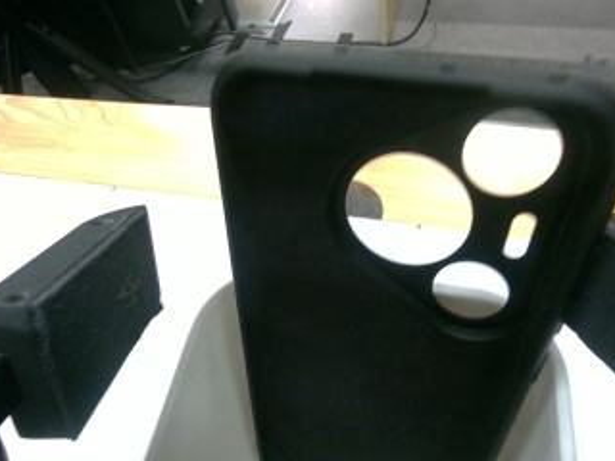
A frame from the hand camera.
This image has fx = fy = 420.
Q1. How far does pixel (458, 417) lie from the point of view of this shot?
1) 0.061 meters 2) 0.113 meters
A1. 2

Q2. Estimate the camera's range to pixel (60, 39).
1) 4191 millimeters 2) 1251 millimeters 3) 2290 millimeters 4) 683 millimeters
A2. 2

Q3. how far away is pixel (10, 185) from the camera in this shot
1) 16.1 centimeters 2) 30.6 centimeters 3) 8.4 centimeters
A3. 2

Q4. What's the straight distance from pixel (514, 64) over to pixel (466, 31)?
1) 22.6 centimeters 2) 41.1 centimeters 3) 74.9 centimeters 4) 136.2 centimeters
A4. 1

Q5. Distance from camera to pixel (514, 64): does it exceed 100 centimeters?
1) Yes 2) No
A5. 1

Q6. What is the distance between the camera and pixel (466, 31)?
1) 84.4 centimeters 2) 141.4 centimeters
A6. 2

